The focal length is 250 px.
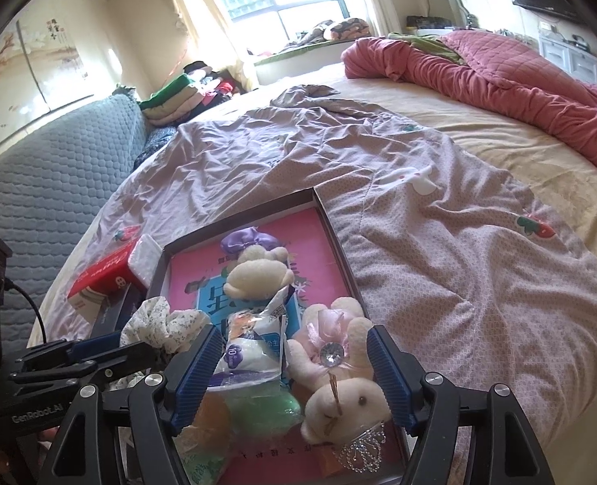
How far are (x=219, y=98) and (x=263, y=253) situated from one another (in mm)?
1892

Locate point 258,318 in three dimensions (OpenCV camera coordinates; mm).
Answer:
(-28, 55, 173)

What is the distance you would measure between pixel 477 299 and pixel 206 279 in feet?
0.94

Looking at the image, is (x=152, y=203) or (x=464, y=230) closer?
(x=464, y=230)

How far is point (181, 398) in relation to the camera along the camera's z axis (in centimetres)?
6.3

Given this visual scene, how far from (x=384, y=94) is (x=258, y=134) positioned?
1.328 ft

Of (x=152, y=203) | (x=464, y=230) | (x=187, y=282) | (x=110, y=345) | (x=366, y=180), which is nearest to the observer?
(x=110, y=345)

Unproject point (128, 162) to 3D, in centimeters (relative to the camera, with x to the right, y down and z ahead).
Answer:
(-96.8, -48.4, 114.4)

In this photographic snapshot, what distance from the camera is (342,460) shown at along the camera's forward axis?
0.09 m

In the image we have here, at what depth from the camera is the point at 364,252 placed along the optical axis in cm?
24.1

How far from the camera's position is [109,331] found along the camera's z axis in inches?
7.74

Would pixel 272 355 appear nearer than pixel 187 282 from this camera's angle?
Yes

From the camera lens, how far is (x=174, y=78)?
1.99 m

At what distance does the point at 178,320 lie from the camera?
0.529ft

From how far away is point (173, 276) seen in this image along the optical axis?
304 mm

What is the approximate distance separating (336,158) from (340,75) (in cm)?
100.1

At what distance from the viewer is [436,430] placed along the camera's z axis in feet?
0.15

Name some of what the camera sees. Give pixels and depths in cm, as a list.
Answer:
- floral scrunchie [159,322]: 15.7 cm
- tiara [363,451]: 9.0 cm
